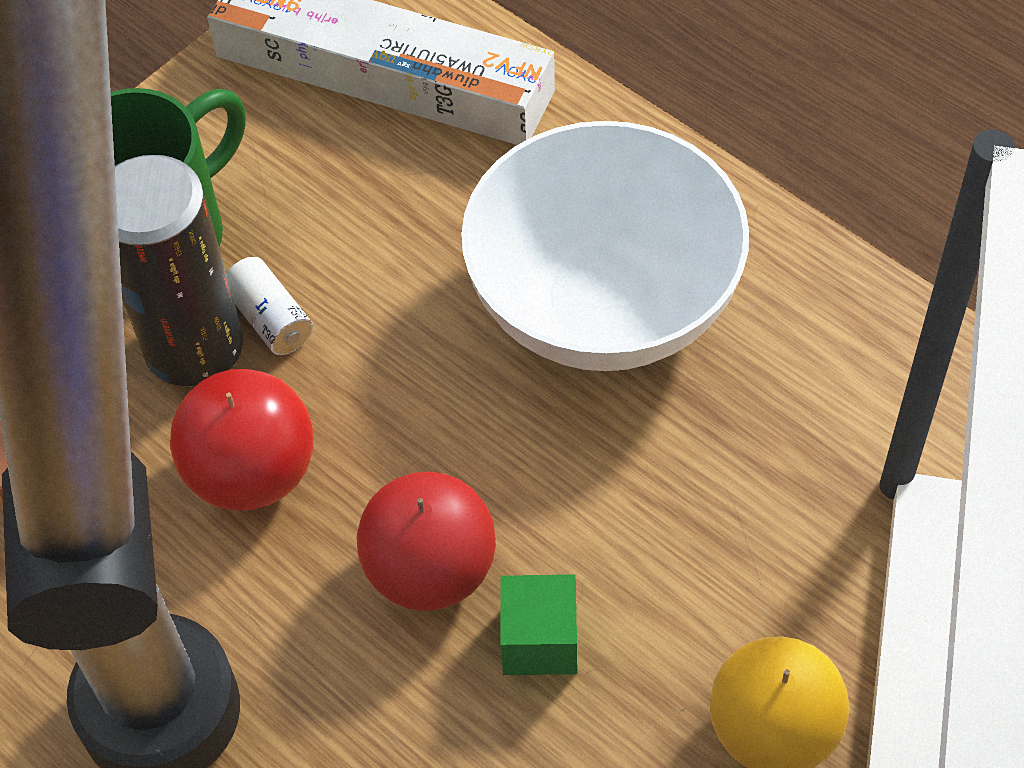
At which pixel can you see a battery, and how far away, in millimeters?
[268, 306], 985 millimeters

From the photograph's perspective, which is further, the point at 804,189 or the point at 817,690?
the point at 804,189

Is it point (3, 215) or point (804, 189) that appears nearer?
point (3, 215)

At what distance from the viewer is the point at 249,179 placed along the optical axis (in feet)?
3.484

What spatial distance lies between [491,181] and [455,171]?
7.9 centimetres

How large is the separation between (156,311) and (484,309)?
180 mm

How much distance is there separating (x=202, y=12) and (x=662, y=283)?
147.9 centimetres

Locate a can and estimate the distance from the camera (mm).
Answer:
[174,272], 902 mm

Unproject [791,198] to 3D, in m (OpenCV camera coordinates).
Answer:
(0.154, -0.102, 1.043)

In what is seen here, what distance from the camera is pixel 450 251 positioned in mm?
1031

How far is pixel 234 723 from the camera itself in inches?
34.70

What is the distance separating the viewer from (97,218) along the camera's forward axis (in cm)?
55.6

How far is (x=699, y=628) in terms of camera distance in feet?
2.982

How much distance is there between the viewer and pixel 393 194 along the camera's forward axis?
1.053m

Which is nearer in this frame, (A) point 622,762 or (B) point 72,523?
(B) point 72,523

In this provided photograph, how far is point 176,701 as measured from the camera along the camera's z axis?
2.774 ft

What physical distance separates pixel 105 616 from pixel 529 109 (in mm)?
431

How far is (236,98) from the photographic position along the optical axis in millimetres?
1018

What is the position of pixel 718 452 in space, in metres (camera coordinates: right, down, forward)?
(0.105, 0.035, 0.960)
